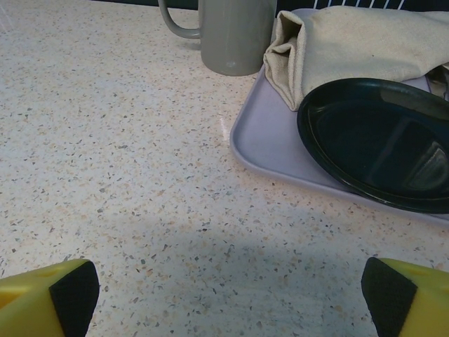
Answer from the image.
the dark plate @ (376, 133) distance from viewpoint - 8.9 inches
distance from fingertips to the cloth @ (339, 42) - 11.6 inches
horizontal and vertical gripper correction for the grey mug - right: 0.2 inches, up: 3.0 inches
